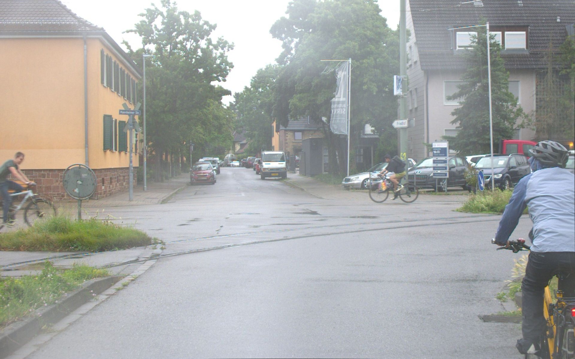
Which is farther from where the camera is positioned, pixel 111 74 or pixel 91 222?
pixel 111 74

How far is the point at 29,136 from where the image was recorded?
135 feet

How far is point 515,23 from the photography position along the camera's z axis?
64286 mm

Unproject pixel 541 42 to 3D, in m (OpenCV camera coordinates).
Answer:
(15.63, -8.14, 62.81)

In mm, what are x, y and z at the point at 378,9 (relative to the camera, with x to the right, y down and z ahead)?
(5443, -9736, 60330)

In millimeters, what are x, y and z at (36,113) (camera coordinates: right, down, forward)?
(-9986, -2496, 41162)

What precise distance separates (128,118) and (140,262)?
34.8 metres

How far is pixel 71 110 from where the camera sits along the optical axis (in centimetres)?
4124

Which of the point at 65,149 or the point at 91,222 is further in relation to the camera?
the point at 65,149

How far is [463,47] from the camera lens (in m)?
62.2

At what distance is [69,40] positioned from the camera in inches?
1621

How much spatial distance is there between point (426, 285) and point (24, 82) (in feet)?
102

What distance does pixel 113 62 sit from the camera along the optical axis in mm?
43977

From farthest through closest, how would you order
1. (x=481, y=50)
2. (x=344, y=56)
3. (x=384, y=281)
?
(x=481, y=50), (x=344, y=56), (x=384, y=281)

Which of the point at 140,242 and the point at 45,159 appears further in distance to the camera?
the point at 45,159

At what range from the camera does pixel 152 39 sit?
215ft

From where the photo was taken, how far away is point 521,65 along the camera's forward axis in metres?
61.3

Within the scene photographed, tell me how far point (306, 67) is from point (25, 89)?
2586cm

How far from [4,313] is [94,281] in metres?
2.73

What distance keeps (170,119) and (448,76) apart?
1767 centimetres

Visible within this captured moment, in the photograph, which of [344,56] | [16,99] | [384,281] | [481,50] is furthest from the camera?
[481,50]

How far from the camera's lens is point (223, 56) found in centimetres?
6513

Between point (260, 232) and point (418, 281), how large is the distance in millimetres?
8375
